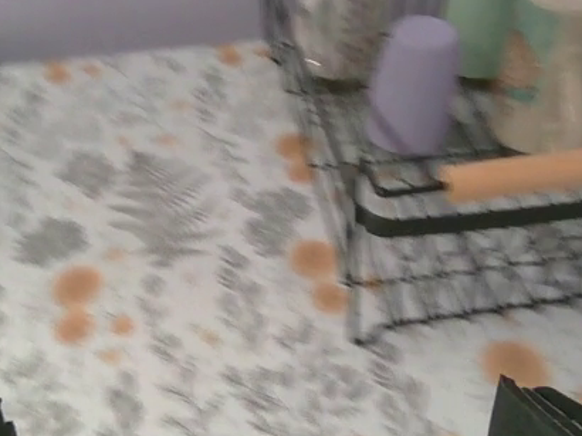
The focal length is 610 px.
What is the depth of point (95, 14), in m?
0.765
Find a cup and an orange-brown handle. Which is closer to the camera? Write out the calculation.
Cup: pixel (415, 80), depth ≈ 51.3 cm
Orange-brown handle: pixel (507, 176), depth ≈ 28.8 cm
Depths: 28.8 < 51.3
Closer to the camera: orange-brown handle
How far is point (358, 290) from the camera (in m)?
0.479
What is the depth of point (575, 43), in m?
0.477
